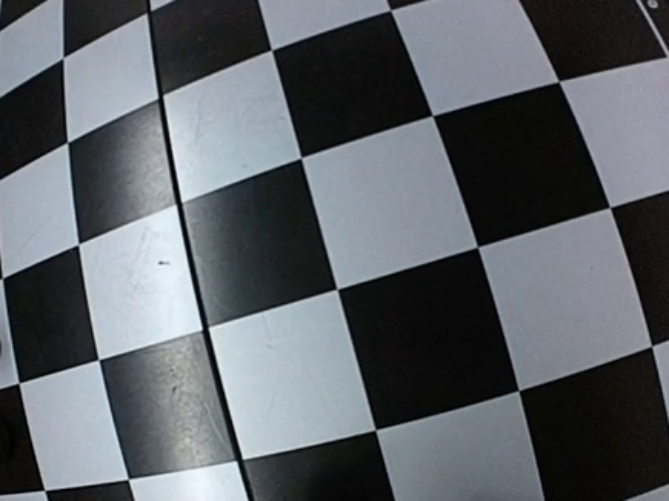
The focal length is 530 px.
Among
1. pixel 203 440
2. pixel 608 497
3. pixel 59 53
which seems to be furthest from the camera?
pixel 59 53

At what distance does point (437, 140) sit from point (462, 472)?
0.072 meters

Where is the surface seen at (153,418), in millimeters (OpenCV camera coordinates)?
(-44, 40, 117)

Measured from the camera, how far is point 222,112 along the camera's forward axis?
127 mm

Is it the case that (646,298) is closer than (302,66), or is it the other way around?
(646,298)

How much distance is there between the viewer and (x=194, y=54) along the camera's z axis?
13.2 centimetres

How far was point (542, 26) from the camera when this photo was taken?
0.114 m

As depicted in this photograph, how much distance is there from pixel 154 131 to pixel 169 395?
6.7cm

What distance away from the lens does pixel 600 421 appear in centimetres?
9.7

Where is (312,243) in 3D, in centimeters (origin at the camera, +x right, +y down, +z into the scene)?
(-0.5, -0.2, 11.6)

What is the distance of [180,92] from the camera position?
0.130m

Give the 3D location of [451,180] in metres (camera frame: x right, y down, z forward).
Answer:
(0.025, -0.015, 0.112)

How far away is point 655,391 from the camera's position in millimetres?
96

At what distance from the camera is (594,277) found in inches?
4.03

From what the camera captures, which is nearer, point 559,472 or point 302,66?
point 559,472

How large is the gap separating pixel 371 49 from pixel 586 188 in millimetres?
60

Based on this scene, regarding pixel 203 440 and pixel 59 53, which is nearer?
pixel 203 440

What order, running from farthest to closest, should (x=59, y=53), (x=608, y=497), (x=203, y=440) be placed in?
1. (x=59, y=53)
2. (x=203, y=440)
3. (x=608, y=497)

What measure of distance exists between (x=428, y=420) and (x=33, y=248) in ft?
0.379

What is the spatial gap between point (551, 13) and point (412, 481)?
11.5 cm

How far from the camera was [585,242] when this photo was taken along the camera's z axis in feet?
0.342

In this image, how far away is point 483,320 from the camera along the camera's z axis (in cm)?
10.6

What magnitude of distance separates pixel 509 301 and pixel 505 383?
17 millimetres
